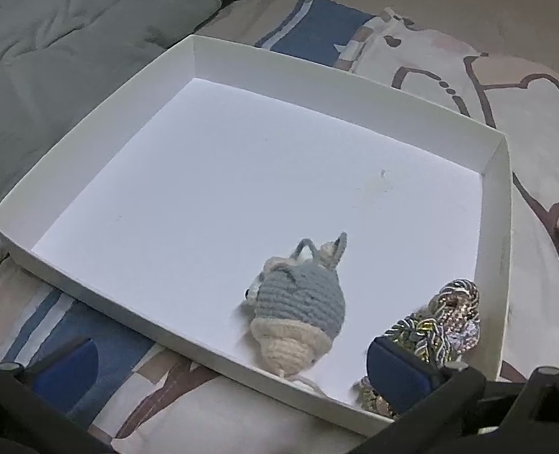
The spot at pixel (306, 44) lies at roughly 47 cm from the camera.
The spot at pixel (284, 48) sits 46 cm from the camera.
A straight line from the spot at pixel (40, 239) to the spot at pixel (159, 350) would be 13 cm long.
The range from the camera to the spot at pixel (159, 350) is 23 cm.
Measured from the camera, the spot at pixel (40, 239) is 27 cm away.
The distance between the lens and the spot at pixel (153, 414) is 20 cm.
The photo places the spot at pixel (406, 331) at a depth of 22 cm.
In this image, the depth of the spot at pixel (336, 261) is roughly 28 cm.
